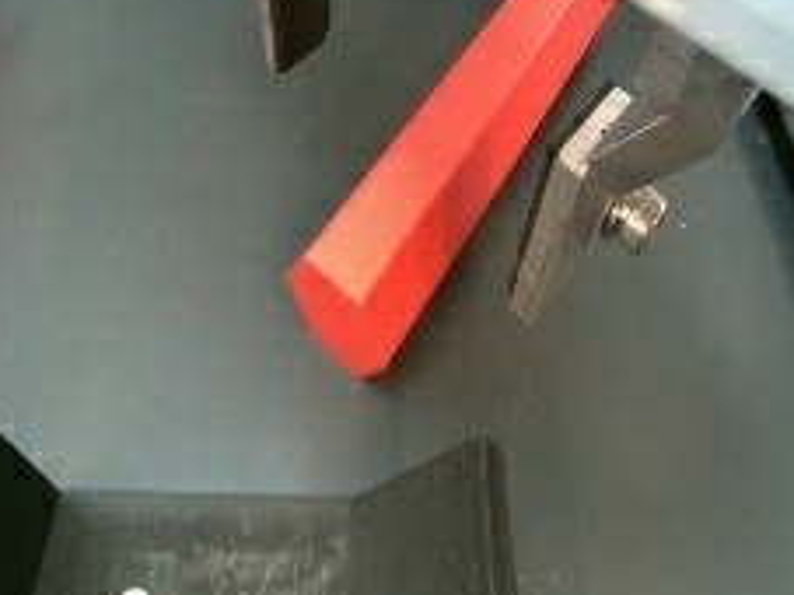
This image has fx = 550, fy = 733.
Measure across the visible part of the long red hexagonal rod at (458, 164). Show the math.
Physical size ≈ 3.0 cm
Edges: (406, 130), (494, 188)
Apparent size = √((494 − 406)² + (188 − 130)²) = 105 px
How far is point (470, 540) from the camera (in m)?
0.101
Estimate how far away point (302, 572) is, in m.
0.124
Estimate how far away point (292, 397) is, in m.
0.150
